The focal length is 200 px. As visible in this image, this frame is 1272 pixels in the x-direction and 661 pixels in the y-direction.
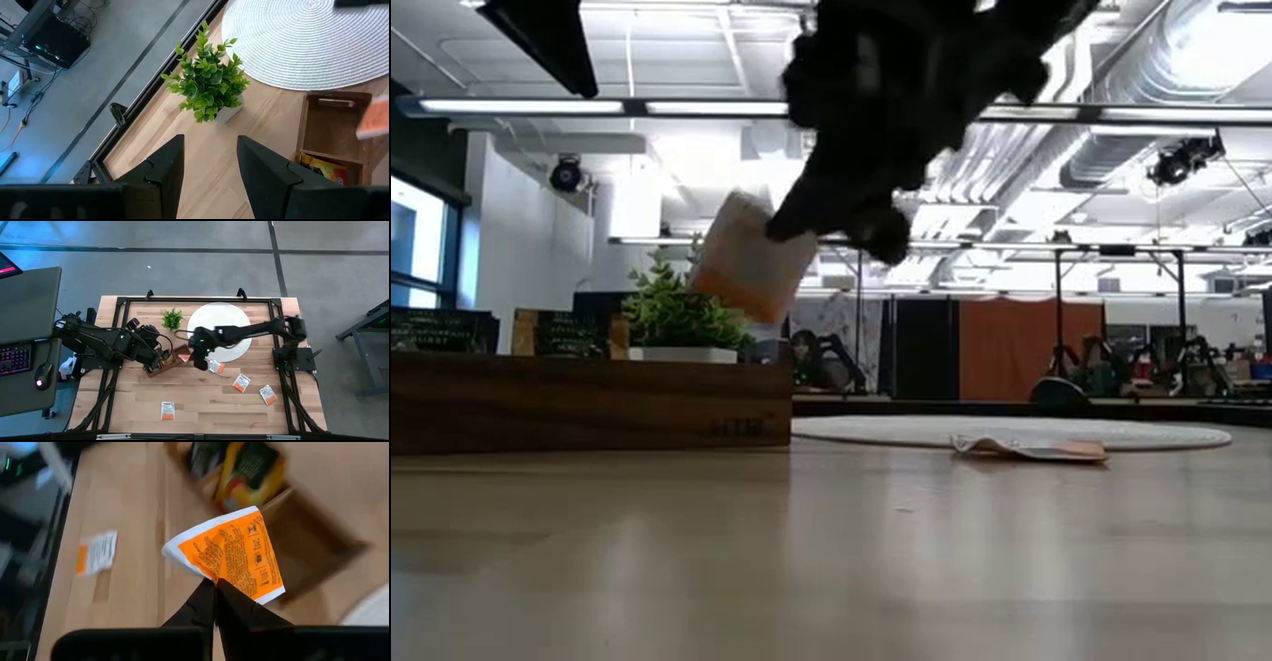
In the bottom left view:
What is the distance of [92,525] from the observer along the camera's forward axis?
35.3cm

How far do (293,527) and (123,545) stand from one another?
0.240m

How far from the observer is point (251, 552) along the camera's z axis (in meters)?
0.121

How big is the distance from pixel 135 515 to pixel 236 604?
284mm

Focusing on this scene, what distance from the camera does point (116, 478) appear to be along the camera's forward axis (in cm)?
37.3

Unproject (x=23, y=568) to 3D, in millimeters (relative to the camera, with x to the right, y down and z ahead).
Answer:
(-343, 32, 382)

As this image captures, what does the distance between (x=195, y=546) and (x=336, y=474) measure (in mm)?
211

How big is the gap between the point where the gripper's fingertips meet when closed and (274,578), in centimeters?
4.1

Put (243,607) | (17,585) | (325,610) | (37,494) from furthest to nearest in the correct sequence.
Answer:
(37,494)
(17,585)
(325,610)
(243,607)

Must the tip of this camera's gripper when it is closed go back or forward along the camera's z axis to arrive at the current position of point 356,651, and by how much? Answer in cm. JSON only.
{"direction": "back", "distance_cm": 7.3}

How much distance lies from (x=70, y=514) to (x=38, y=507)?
121 mm

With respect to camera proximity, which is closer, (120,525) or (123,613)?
(123,613)

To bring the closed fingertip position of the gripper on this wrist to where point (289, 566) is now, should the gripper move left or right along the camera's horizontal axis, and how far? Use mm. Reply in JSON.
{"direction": "right", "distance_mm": 82}

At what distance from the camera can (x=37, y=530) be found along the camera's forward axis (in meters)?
0.411

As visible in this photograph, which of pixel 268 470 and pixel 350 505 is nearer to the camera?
pixel 268 470

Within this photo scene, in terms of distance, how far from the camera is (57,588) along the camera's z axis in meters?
0.333

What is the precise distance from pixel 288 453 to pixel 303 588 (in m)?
0.175

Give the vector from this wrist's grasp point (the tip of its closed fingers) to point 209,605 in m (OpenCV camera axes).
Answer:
(-0.006, 0.001, -0.036)

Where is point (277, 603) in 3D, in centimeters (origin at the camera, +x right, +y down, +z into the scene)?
(8.0, 5.2, 20.0)

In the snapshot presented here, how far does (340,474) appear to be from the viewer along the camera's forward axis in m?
0.220

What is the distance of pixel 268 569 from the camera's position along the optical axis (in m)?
0.124

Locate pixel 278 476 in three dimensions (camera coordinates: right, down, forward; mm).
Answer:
(75, -71, 184)

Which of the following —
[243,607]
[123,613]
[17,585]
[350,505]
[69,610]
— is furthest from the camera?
[17,585]

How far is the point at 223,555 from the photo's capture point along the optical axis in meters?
0.113

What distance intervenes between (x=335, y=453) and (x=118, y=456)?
373mm

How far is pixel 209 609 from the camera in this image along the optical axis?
0.229 feet

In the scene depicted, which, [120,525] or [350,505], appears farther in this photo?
[120,525]
